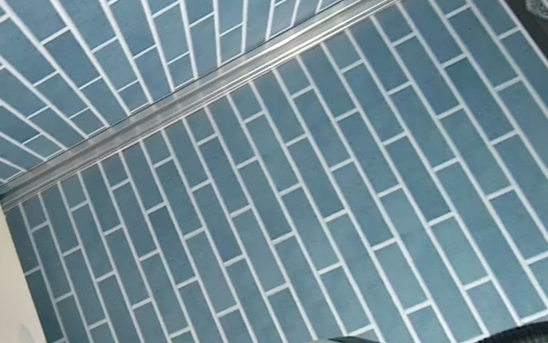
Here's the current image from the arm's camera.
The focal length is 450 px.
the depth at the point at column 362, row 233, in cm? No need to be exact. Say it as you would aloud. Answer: seventy-five centimetres
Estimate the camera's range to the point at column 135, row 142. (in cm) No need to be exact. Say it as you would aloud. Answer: seventy-five centimetres
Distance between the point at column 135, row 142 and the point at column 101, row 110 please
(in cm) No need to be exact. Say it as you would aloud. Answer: ten centimetres
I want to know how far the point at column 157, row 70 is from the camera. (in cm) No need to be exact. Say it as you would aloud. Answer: sixty-five centimetres
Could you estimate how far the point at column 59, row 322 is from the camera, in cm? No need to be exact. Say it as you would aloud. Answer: sixty-eight centimetres
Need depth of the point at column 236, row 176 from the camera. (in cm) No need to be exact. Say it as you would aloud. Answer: seventy-five centimetres
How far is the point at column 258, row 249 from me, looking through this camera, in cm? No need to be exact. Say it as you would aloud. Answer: seventy-three centimetres
